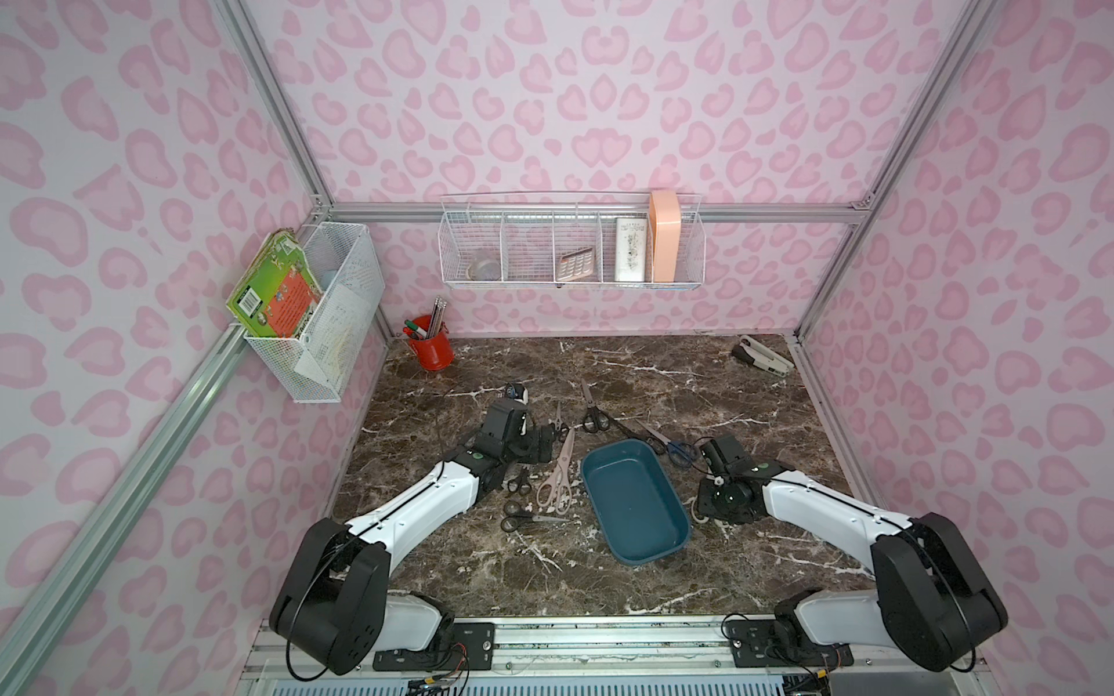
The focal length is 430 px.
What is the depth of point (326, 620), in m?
0.425
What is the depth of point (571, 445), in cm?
100.2
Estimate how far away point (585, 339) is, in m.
1.234
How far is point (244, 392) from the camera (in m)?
0.754
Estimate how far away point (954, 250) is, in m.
0.791
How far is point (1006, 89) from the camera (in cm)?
69.0
